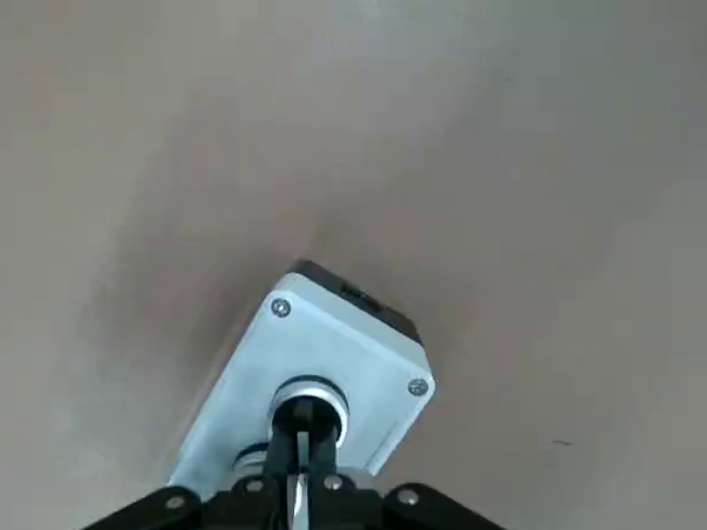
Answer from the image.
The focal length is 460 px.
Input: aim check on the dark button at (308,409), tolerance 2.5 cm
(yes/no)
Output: yes
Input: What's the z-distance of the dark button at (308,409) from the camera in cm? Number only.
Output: 15
